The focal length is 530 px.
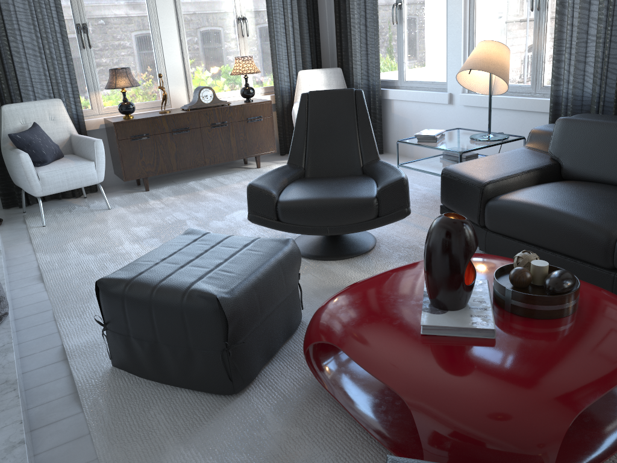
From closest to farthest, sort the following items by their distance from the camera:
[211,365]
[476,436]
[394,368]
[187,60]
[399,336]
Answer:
[476,436] < [394,368] < [399,336] < [211,365] < [187,60]

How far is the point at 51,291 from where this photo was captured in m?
2.70

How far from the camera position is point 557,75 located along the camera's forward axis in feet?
11.1

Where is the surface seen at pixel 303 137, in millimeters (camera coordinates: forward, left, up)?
(3145, 27, 426)

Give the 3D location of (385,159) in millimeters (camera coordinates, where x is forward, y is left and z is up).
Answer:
(4935, -716, 468)

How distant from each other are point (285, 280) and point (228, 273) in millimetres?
255

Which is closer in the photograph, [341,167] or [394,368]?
[394,368]

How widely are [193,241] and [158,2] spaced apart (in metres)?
3.21

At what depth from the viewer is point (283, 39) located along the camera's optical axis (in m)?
5.16

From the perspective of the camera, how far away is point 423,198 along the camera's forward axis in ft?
12.2

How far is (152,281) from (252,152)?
3118mm

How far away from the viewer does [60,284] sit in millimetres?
2777

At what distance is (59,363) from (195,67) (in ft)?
11.3

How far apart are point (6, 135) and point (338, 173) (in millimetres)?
2575

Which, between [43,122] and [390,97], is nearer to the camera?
[43,122]

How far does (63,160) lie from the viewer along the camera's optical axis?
13.0 ft

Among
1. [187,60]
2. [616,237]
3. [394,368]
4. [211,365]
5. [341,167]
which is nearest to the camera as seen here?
[394,368]

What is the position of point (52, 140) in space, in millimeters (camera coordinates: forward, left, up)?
(4157, 1992, 539)

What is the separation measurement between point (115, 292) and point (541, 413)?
1362mm

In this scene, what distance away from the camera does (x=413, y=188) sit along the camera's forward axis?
13.0 feet

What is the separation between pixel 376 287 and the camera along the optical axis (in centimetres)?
182

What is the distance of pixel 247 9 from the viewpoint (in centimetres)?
506

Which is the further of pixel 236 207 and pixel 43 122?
pixel 43 122
